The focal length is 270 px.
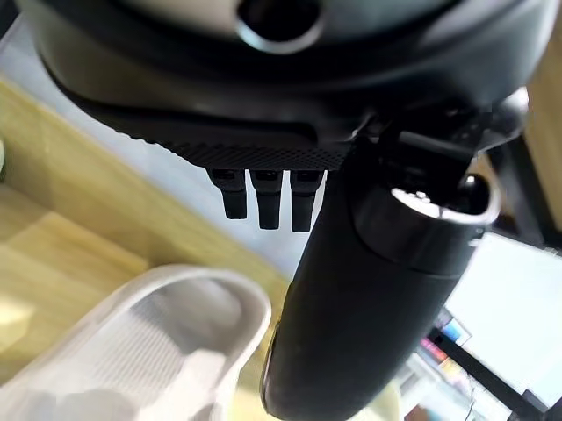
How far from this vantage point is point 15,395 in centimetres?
11.1

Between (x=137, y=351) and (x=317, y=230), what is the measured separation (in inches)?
6.87

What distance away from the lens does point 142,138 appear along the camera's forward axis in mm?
62

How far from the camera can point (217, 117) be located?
0.178ft

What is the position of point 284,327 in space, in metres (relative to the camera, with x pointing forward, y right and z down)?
(0.075, -0.003, 0.030)

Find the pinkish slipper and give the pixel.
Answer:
[133,350]

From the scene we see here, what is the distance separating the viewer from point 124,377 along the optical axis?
154 mm

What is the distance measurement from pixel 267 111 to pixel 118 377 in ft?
0.577

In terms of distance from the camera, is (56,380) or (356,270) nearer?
(356,270)

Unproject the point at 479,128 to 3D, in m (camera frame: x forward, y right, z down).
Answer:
(0.050, 0.035, -0.017)

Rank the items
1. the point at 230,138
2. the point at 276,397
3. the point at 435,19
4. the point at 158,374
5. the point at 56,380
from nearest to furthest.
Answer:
the point at 435,19
the point at 230,138
the point at 276,397
the point at 56,380
the point at 158,374

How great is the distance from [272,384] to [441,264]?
6.5cm

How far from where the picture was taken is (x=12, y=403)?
108 millimetres

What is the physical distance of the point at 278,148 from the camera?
6.5 centimetres

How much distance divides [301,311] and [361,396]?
3.0 centimetres

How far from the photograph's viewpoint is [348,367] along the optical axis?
0.066 m

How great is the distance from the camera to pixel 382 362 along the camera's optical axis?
64mm

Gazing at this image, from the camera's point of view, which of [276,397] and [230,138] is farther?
[276,397]
